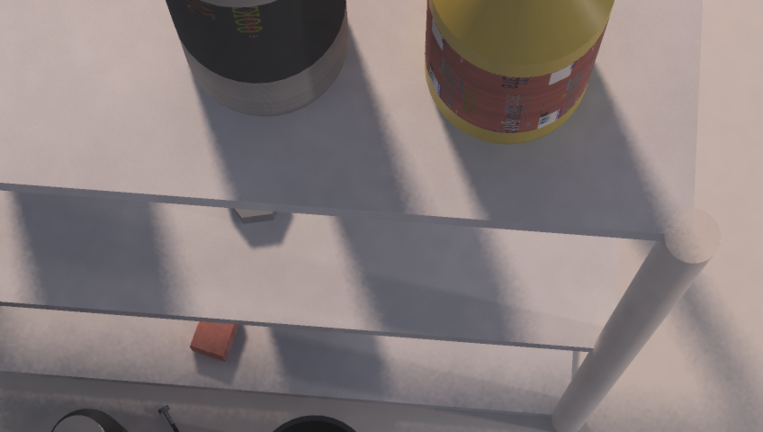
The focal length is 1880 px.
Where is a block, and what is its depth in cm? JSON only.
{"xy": [213, 339], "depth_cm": 113.7}
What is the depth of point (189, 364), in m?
1.152
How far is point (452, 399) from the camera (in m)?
1.145
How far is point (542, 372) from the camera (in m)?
1.149
